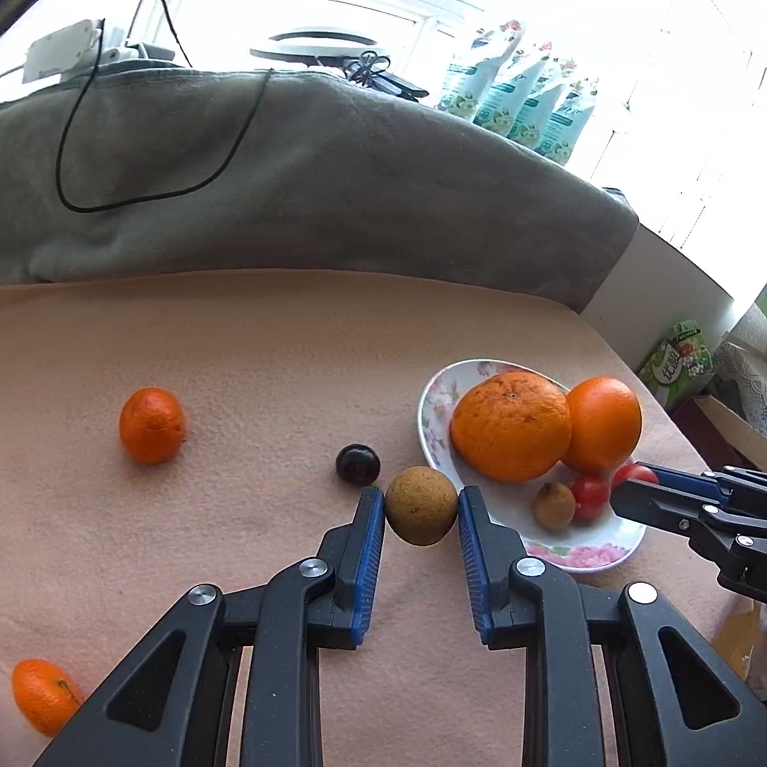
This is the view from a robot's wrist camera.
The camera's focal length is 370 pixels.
For the small brown fruit seen at (420, 497), is its width over 2 in? Write 1 for yes and 0 for no. Answer: 0
Which is closer to the camera if you compare the floral plate and the small brown fruit seen at (420, 497)? Answer: The small brown fruit.
Find the distance between the small brown fruit seen at (420, 497) and the floral plate seen at (598, 546). (in inches) Roughly is fine. Answer: 6 in.
